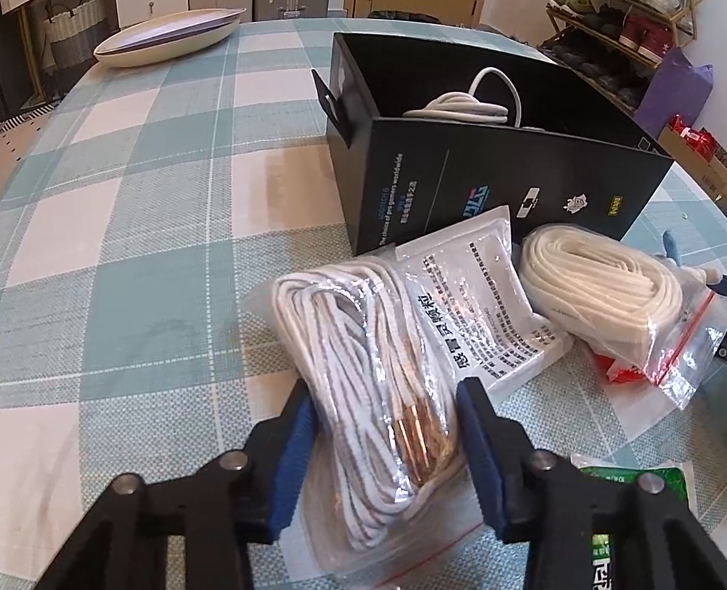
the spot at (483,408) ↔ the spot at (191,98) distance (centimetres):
32.0
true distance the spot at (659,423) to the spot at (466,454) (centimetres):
11.9
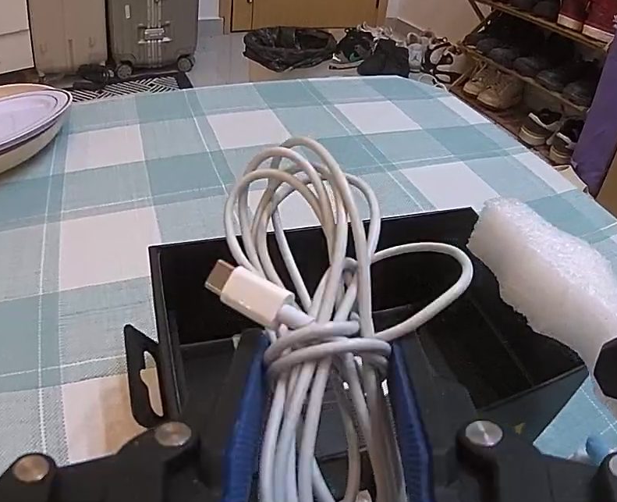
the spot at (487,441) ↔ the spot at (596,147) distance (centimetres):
143.1
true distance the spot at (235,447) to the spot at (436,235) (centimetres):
20.4
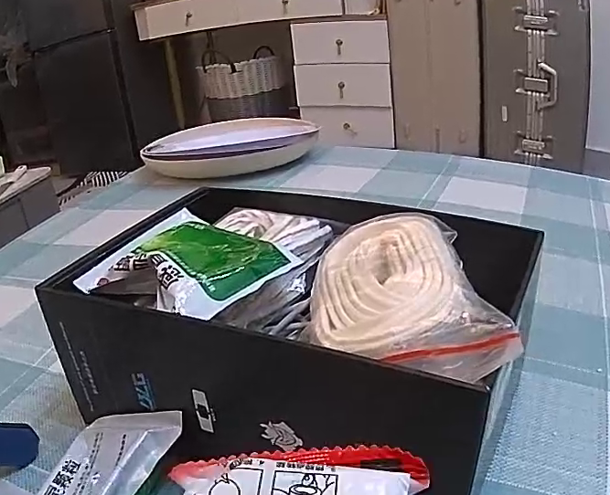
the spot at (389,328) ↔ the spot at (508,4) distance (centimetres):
176.1
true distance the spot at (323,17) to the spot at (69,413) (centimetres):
186.6
